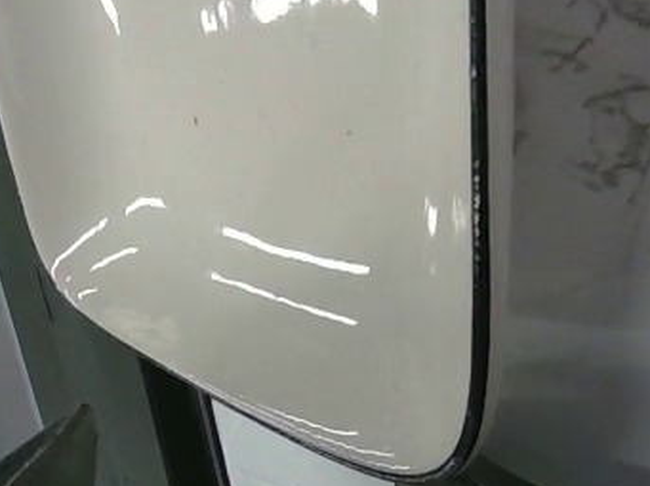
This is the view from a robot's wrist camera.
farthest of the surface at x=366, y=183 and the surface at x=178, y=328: The surface at x=178, y=328
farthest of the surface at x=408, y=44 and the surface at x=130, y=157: The surface at x=130, y=157
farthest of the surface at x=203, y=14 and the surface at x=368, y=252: The surface at x=203, y=14
